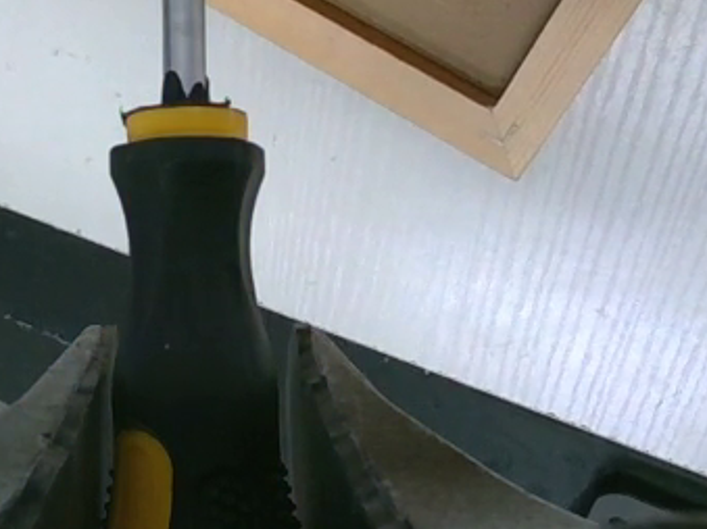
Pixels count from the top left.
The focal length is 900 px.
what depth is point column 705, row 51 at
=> 22.7cm
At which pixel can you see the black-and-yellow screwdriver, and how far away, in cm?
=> column 186, row 267, 11.6cm
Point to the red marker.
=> Not found
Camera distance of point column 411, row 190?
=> 28.0cm
